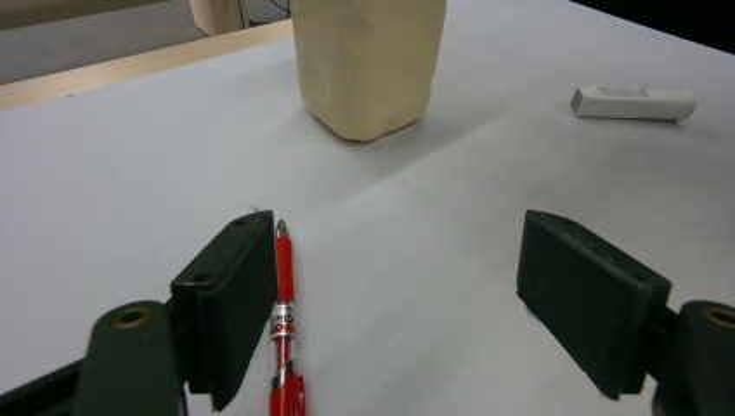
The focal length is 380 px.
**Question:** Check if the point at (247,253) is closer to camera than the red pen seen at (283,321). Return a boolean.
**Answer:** true

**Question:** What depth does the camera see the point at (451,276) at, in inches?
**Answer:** Looks like 8.2 inches.

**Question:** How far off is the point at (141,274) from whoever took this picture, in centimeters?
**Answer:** I'd estimate 19.9 centimeters.

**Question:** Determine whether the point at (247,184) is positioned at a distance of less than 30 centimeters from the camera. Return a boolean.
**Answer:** true

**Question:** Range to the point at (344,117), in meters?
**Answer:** It's about 0.261 meters away.

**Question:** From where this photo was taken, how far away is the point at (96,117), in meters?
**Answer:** Estimated at 0.296 meters.

